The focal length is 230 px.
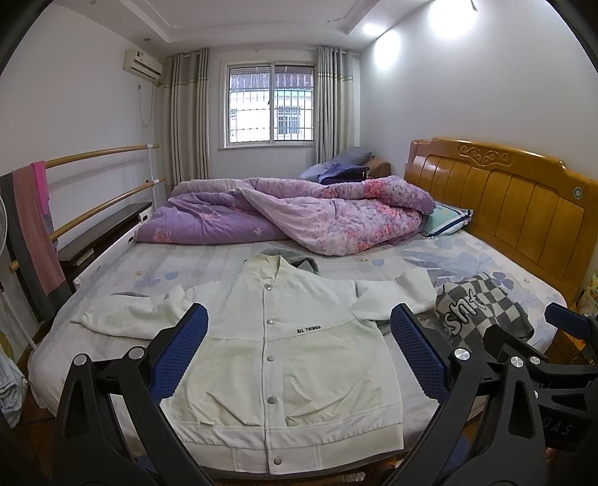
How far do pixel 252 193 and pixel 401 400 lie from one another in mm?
1116

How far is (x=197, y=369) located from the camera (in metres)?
0.421

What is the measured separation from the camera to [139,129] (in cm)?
225.0

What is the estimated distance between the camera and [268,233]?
107.2 cm

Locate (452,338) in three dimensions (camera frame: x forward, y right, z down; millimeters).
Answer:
(462, 401, 257)

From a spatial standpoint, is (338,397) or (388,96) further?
(388,96)

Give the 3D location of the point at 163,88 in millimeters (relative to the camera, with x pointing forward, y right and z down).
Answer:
(2435, -2025, -2268)

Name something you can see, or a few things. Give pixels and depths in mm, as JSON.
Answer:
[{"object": "small grey cloth", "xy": [299, 260], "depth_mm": 857}, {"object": "bed", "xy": [123, 262], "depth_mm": 808}, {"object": "purple quilt", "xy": [299, 213], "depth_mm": 1070}]

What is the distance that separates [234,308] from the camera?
2.029 ft

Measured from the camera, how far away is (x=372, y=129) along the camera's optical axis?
2.812 meters

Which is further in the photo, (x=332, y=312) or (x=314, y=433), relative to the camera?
(x=332, y=312)

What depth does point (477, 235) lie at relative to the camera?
42.91 inches

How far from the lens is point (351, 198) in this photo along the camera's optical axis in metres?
1.217

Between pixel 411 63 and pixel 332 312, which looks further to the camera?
pixel 411 63

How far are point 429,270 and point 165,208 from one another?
1.388m

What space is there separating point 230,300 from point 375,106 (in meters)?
3.047

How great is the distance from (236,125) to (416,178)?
270.3cm

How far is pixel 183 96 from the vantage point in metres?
2.569
